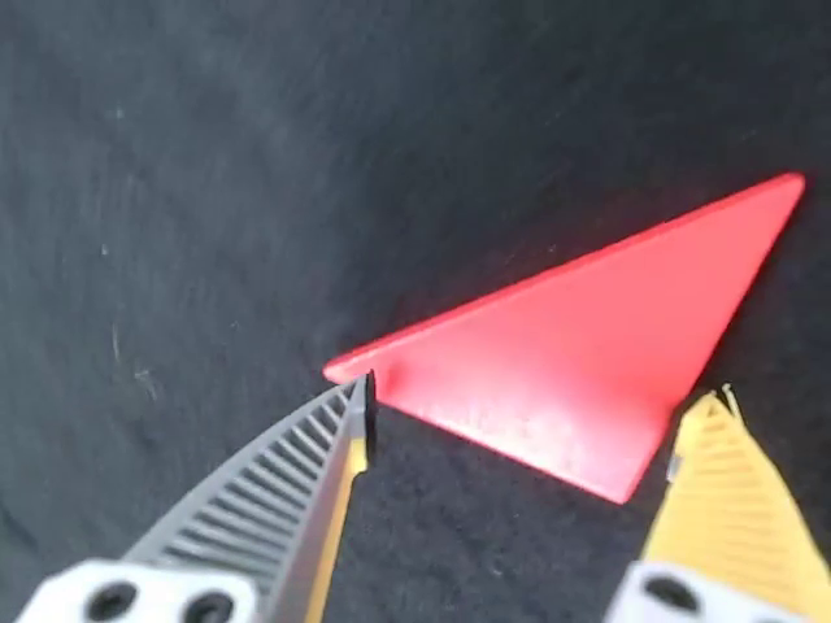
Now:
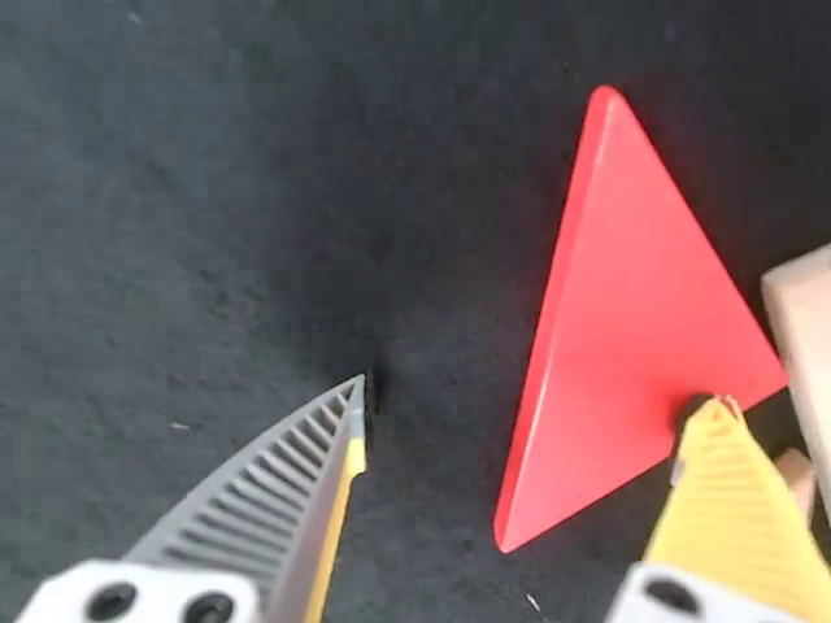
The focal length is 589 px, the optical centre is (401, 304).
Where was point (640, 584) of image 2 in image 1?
on the gripper
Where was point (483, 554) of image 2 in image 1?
hidden
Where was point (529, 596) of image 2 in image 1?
hidden
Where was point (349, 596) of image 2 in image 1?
[550, 557]
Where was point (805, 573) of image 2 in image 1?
on the gripper
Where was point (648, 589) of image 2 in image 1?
on the gripper
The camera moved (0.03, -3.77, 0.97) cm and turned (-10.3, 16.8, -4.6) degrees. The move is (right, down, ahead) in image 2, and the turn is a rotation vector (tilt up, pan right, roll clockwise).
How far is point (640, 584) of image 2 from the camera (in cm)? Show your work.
Match in image 1: it moves with the camera, so can't triangulate
Depth by eye ≈ 7.0 cm
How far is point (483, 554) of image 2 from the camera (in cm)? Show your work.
Match in image 1: hidden, so can't triangulate
Depth by eye ≈ 14.3 cm
